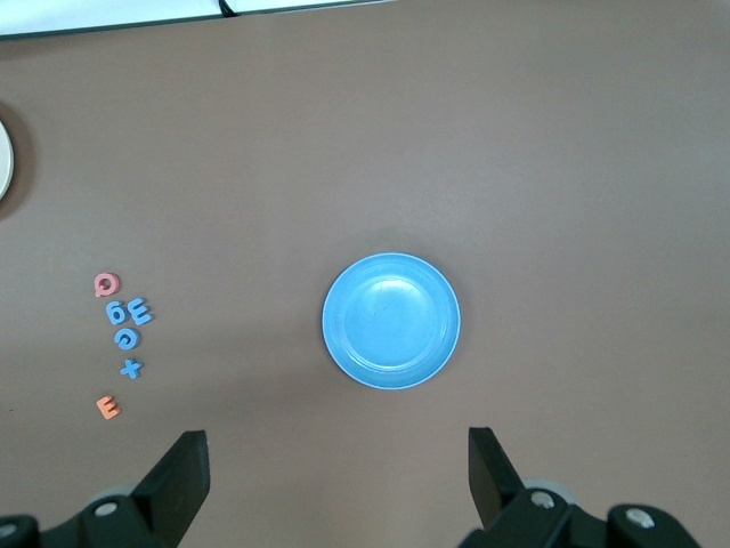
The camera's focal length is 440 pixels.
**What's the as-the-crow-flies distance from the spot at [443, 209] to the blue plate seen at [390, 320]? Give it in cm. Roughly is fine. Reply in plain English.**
The distance of the spot at [443, 209] from the blue plate seen at [390, 320] is about 18 cm.

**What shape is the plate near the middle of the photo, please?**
Round

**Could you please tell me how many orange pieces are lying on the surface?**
Just one

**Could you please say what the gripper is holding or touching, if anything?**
The gripper isn't holding or touching anything that can be seen.

